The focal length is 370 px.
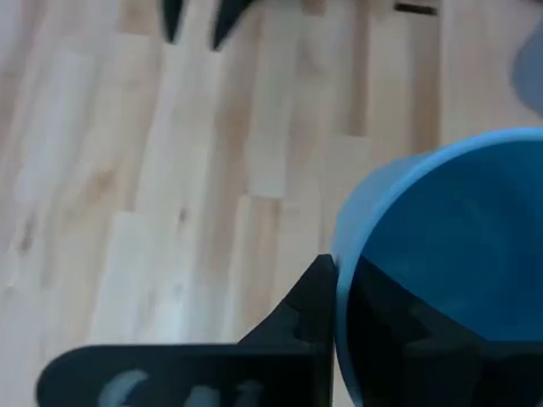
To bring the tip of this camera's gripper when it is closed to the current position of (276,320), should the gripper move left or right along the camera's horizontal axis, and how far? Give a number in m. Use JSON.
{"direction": "left", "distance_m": 0.019}

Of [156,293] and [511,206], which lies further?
[156,293]

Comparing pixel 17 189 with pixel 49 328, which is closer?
pixel 49 328

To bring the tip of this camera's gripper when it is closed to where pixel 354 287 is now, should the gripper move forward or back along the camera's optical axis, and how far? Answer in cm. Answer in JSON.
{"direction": "back", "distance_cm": 2.3}

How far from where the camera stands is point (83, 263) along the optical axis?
1.286 ft

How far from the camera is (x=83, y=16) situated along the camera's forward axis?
0.468 m

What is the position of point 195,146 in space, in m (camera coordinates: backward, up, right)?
(-0.419, 0.064, -0.084)

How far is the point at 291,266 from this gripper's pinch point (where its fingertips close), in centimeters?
27.7

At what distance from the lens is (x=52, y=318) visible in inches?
14.95

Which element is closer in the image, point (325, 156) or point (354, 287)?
point (354, 287)

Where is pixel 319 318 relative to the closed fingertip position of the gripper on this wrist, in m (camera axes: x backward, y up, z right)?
(0.041, -0.001, -0.011)

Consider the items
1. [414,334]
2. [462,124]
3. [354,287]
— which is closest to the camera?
[414,334]

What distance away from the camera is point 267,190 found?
1.323 feet

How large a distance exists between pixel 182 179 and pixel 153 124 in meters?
0.074

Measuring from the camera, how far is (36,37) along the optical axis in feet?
1.515

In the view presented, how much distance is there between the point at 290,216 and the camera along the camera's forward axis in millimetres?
395

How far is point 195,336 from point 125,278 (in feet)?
0.307

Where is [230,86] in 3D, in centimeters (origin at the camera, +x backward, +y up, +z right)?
(-43.6, 13.7, -4.7)

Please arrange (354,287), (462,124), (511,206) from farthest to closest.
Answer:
(462,124) → (511,206) → (354,287)

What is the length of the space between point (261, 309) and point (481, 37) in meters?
0.311

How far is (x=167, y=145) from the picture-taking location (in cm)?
42.1

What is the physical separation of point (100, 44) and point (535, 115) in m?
0.465

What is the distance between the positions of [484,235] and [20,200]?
444mm

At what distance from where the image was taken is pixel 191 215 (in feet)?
1.311

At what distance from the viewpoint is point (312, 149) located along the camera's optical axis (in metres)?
0.413

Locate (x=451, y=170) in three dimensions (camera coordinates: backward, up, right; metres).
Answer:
(-0.129, 0.012, 0.066)

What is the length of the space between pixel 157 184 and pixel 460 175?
340 millimetres
